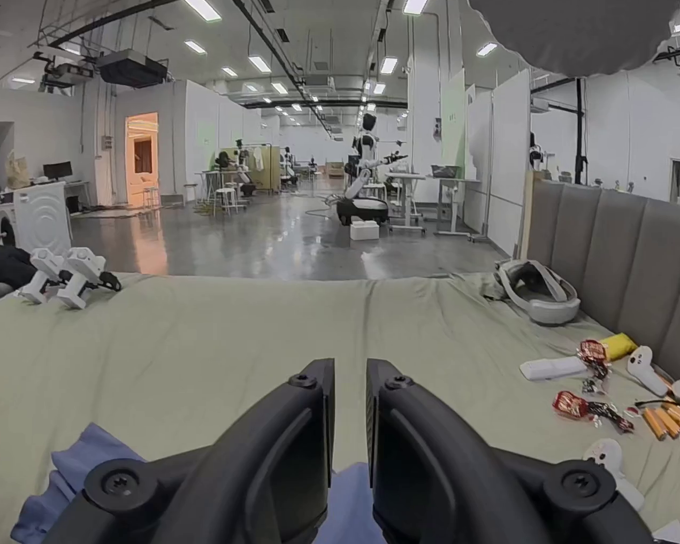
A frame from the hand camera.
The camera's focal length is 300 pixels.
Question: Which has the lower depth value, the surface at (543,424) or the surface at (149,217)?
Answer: surface at (543,424)

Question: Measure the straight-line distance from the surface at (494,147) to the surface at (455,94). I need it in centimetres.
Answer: 115

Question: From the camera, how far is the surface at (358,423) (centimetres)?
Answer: 44

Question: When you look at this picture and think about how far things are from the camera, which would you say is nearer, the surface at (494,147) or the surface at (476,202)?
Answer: surface at (494,147)

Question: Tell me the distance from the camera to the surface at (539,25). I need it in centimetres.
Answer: 66

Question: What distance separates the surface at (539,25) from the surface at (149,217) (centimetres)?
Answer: 617

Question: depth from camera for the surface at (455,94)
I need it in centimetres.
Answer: 339

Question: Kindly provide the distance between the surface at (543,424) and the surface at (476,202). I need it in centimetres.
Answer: 366

